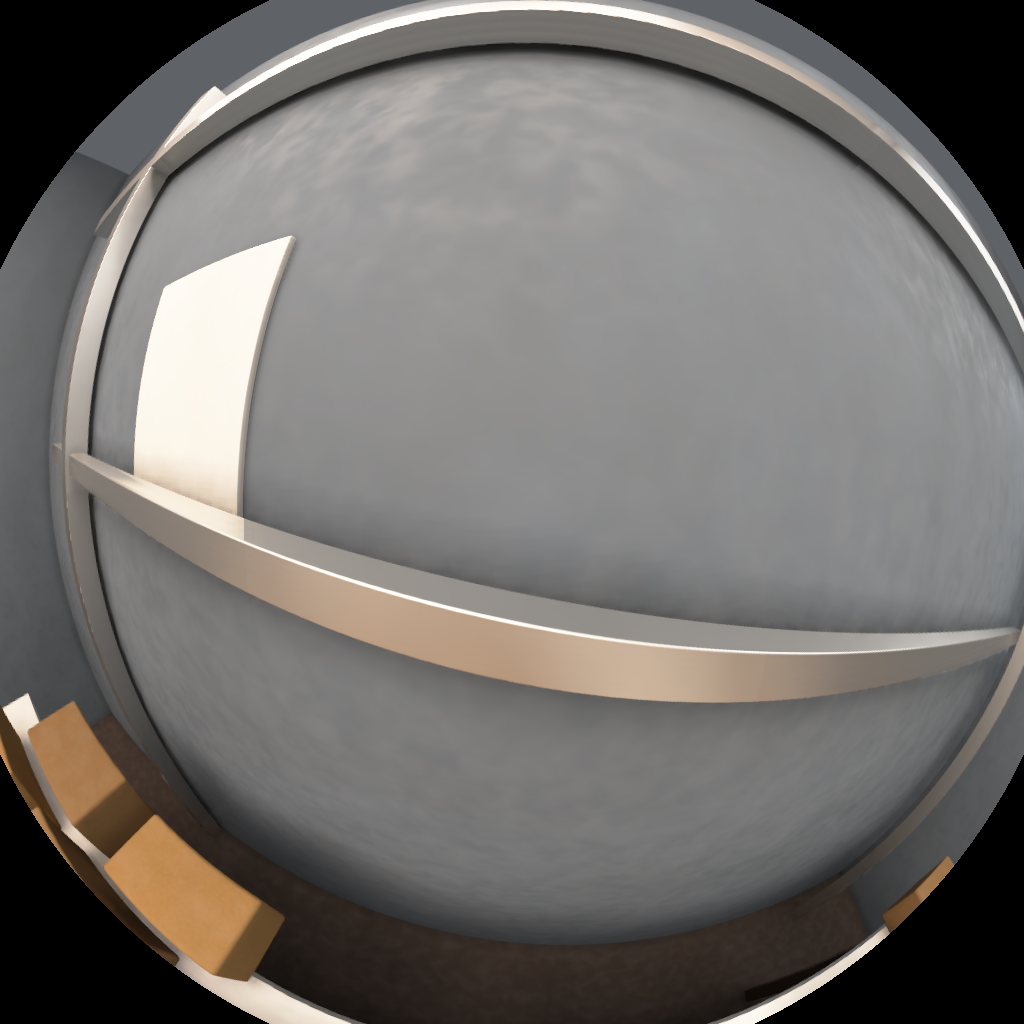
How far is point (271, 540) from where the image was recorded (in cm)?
19.7

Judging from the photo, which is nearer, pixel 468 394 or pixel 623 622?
pixel 623 622

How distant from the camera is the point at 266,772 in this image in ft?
1.080

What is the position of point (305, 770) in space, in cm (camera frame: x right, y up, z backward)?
(-27.8, -34.8, -30.6)

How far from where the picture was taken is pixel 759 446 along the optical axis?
0.636 ft

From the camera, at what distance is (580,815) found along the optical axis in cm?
26.6

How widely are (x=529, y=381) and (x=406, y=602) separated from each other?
151 mm

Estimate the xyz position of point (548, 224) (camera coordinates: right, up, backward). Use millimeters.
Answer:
(26, 206, -183)

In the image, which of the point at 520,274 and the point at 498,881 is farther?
the point at 498,881

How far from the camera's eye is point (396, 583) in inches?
7.25

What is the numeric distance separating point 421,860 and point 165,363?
2.579 feet

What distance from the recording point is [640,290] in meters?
0.186

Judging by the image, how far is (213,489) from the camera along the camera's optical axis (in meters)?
0.238

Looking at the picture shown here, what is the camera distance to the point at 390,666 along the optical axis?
251mm

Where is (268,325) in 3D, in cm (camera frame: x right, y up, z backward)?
(-21.5, 16.5, -21.6)

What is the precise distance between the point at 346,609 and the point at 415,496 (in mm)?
88

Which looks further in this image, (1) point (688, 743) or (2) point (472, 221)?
(1) point (688, 743)

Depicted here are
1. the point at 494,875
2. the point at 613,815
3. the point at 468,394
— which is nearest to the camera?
the point at 468,394

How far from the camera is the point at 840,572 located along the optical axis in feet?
0.649

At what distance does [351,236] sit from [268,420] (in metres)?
0.171

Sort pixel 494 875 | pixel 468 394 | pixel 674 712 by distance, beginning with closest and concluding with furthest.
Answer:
pixel 468 394
pixel 674 712
pixel 494 875

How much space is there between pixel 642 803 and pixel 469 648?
0.306 m

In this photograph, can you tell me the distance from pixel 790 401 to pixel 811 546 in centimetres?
11.6
